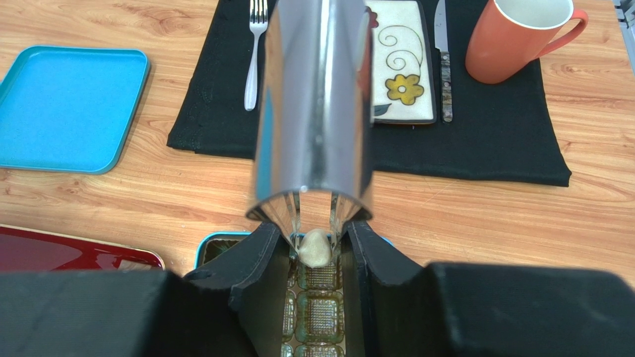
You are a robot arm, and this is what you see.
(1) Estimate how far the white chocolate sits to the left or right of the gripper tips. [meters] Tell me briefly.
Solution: Maybe 0.001 m to the right.
